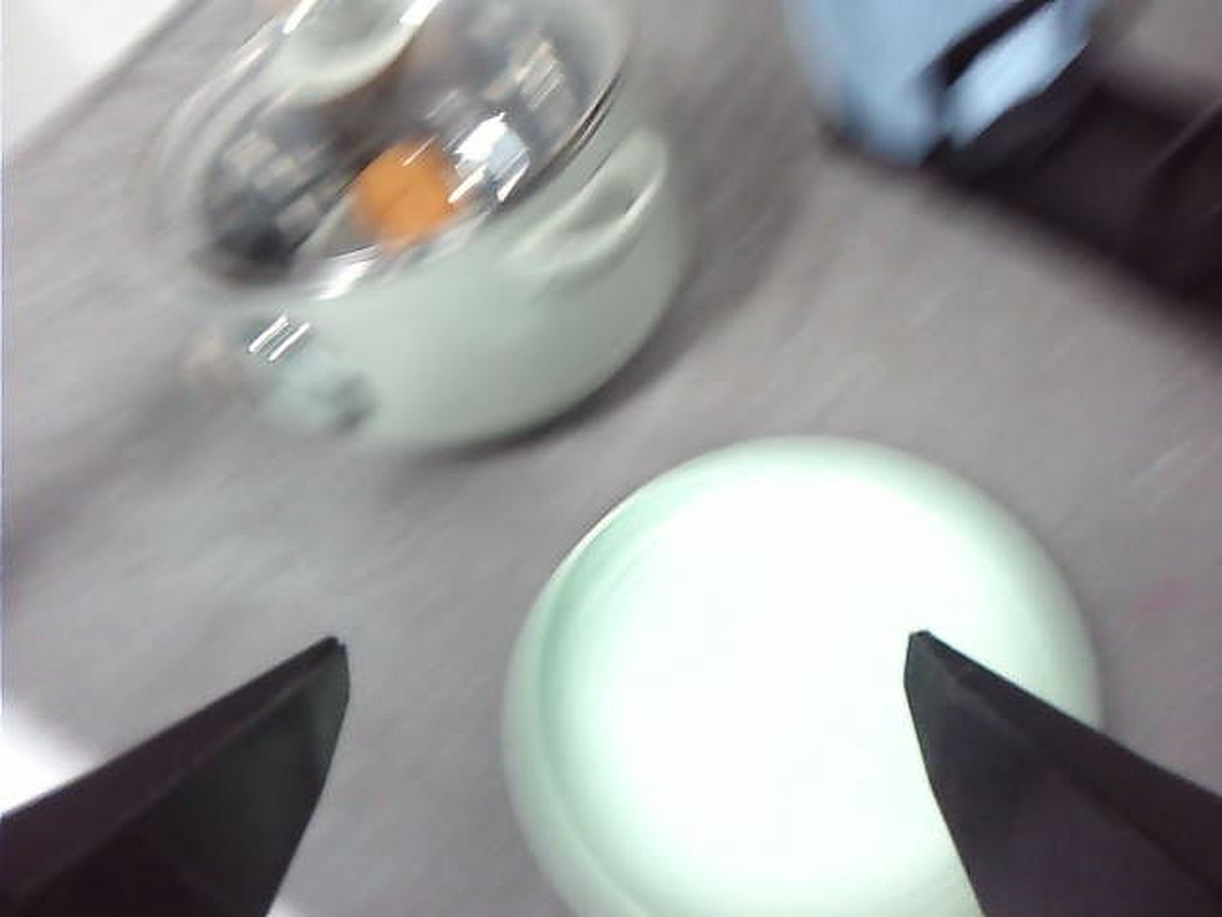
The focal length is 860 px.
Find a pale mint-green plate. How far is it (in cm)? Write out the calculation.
Location: (715, 759)
Endpoints: (510, 678), (1095, 678)
Apparent size = 1095 − 510 = 585 px
True size ≈ 21.4 cm
Distance from the camera = focal length × true size / apparent size = 860 × 21.4 / 585 = 31.5 cm
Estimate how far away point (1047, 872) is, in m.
0.091
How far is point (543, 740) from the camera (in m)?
0.329
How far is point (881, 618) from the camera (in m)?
0.333
